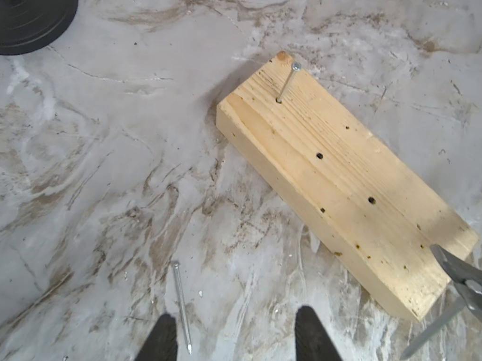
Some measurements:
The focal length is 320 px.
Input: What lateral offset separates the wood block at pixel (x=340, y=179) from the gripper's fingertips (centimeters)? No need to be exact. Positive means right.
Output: 9
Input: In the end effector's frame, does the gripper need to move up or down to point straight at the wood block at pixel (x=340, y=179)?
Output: down
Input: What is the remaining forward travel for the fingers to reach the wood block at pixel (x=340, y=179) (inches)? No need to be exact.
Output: 5
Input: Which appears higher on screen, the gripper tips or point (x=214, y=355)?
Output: The gripper tips.
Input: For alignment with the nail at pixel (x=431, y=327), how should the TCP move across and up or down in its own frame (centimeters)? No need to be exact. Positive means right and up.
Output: (15, -12)
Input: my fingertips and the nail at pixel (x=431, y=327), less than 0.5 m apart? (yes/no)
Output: Yes.
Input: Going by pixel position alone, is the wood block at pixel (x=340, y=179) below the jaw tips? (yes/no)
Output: No.
